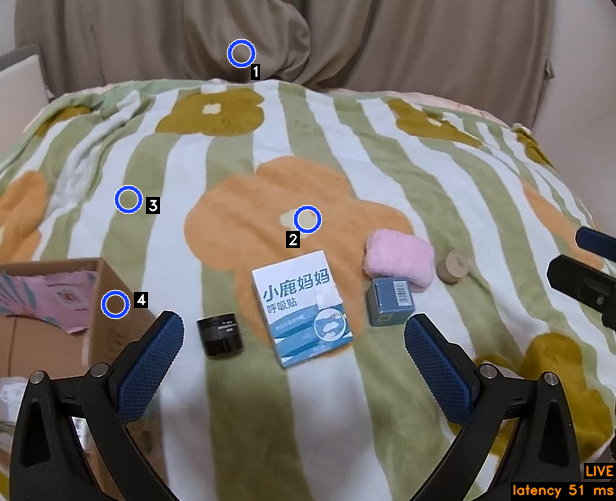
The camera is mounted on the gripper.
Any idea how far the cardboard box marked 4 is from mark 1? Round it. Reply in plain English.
Approximately 76 cm.

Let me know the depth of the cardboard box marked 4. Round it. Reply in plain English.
Estimated at 14 cm.

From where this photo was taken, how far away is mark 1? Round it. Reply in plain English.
59 cm or so.

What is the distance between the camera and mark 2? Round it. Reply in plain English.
Estimated at 31 cm.

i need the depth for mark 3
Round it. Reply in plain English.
Estimated at 31 cm.

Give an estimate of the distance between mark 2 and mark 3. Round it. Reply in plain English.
Estimated: 26 cm.

